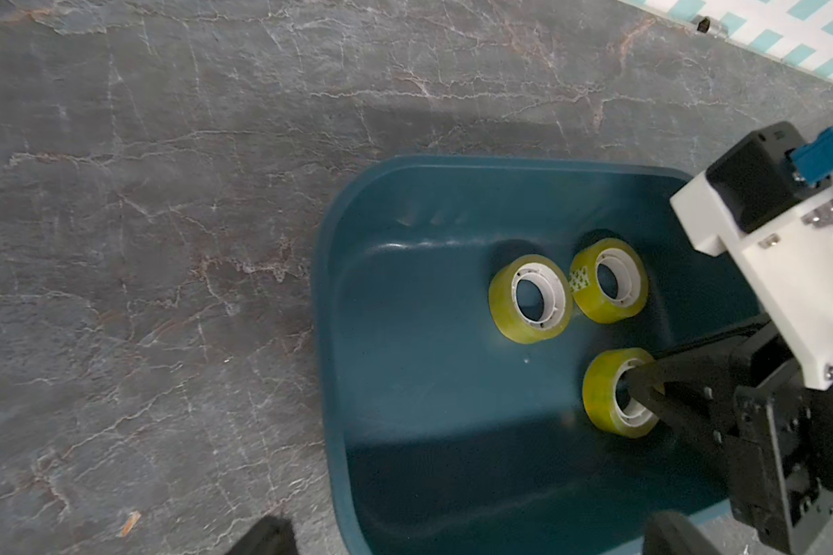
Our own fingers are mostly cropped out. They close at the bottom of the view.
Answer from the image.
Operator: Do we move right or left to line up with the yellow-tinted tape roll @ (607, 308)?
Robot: right
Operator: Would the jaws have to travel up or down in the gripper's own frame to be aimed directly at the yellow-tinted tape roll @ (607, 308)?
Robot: down
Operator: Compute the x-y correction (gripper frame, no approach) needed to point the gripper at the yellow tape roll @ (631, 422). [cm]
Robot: right: 9.8 centimeters; down: 10.2 centimeters
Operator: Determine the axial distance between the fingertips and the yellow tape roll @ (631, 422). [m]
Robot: 0.144 meters
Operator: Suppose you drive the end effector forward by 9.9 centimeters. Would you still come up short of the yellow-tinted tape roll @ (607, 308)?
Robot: yes
